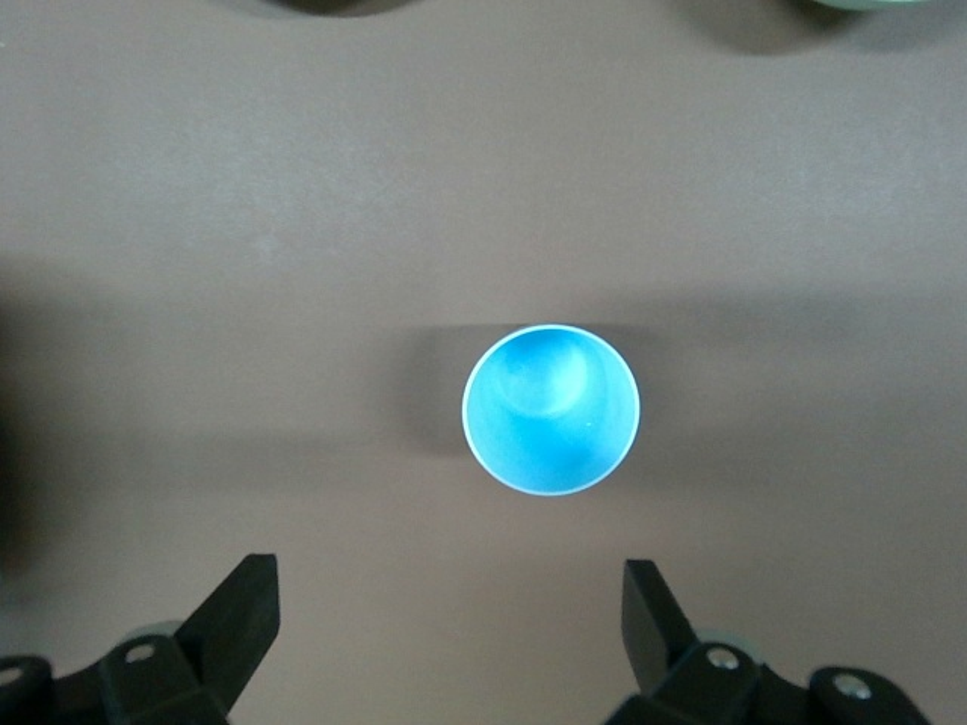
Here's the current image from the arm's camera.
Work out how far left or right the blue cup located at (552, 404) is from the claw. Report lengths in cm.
Right: 4.7 centimetres.
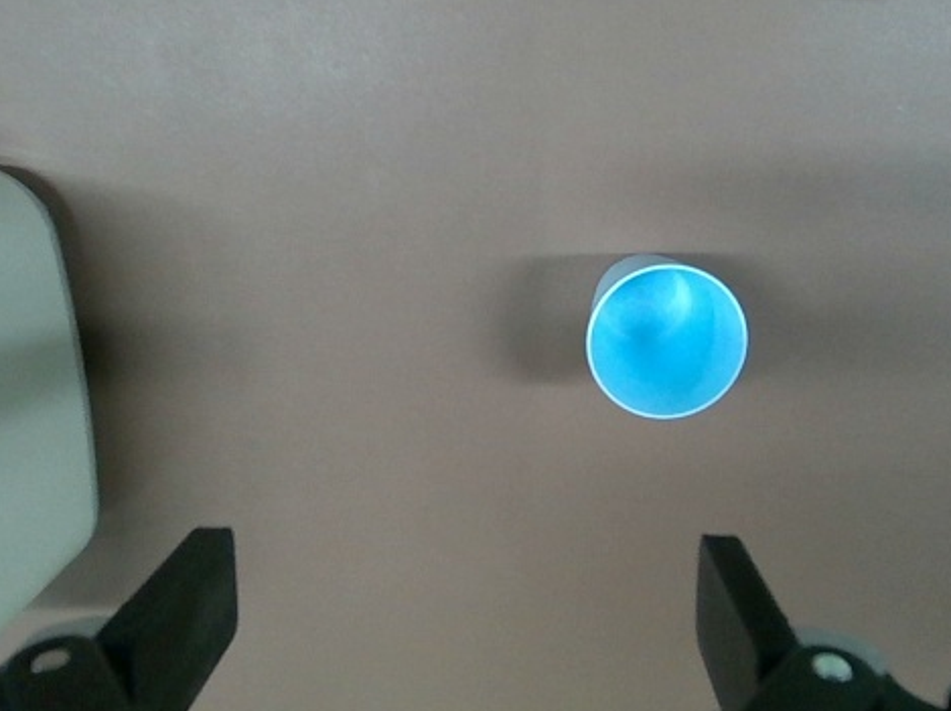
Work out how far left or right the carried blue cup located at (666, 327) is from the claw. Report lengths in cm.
Right: 9.6 centimetres.
